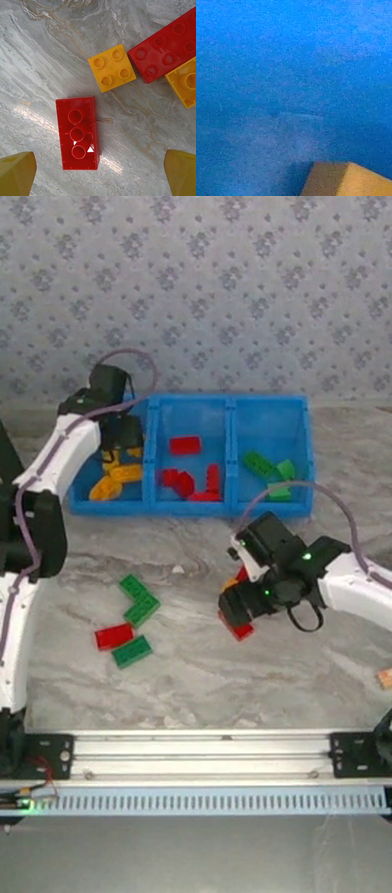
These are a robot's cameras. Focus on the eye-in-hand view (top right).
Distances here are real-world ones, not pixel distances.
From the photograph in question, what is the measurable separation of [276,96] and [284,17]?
0.048 metres

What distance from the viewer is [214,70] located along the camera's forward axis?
9.9 cm

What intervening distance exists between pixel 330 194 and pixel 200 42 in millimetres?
54

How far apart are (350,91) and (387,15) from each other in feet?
0.138

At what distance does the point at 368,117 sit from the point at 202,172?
0.058 m

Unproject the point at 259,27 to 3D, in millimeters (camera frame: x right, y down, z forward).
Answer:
(-7, -14, 77)

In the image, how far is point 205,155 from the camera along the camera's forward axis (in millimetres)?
124

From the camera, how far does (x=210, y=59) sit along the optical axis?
9.3 cm

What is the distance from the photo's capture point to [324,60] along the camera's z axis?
0.092m

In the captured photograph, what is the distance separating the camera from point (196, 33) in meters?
0.080

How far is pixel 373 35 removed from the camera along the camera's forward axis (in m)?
0.080

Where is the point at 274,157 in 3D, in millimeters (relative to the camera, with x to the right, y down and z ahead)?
(-6, 20, 130)

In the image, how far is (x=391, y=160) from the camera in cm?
14.0

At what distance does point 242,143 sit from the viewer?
0.417ft

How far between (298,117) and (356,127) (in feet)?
0.067

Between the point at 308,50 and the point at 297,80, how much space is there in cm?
1.9

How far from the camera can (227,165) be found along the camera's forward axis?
125mm

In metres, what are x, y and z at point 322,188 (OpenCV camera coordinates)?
(0.008, 0.026, 0.115)
